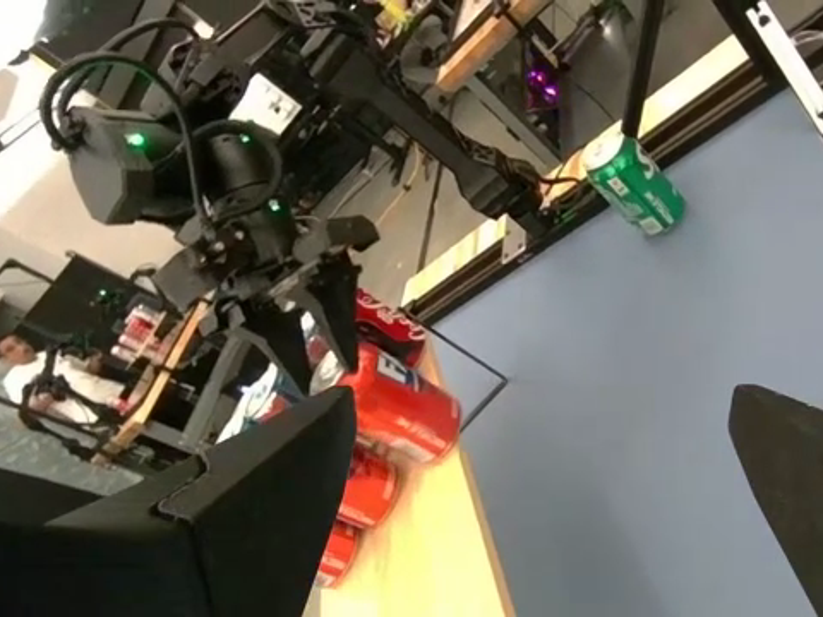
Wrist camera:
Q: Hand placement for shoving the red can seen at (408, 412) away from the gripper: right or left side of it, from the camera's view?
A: right
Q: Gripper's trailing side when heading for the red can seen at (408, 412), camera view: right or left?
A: right
